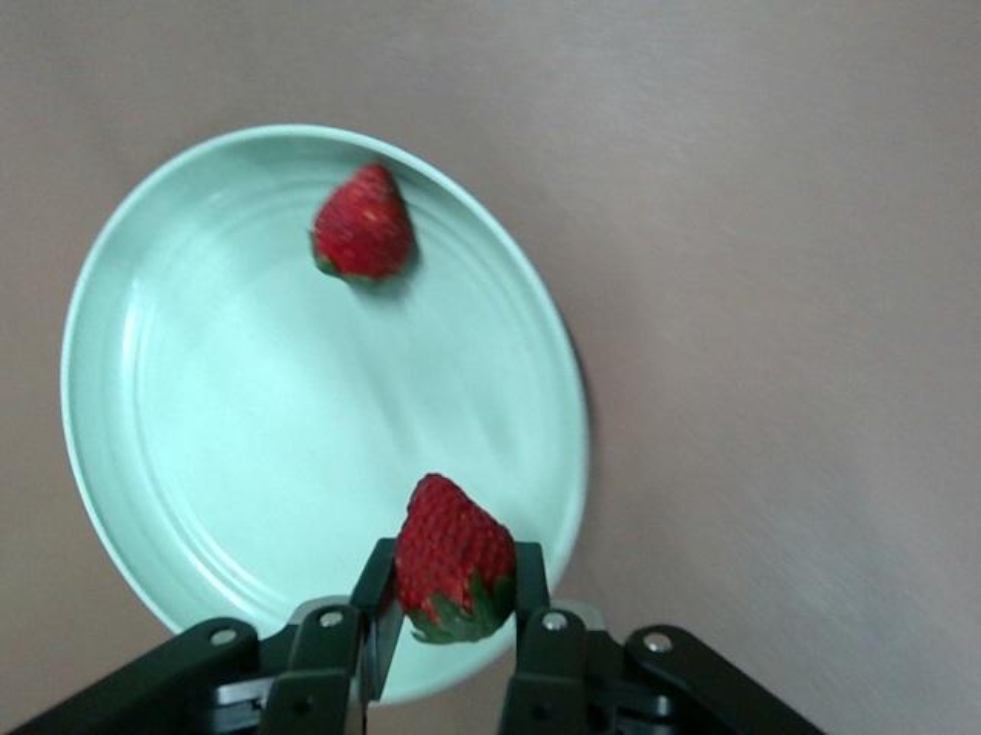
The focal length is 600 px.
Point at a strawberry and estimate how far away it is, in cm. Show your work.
Location: (452, 559)
Edges: (456, 484), (456, 642)
Size in the image = 642 - 484 = 158 px
Real size: about 3.8 cm
Depth = focal length * real size / size in the image = 600 * 3.8 / 158 = 14.4 cm
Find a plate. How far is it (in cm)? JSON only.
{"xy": [184, 504], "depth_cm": 24.0}
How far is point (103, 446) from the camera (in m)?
0.232
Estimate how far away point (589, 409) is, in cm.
20.1
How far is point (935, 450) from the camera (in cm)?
17.6
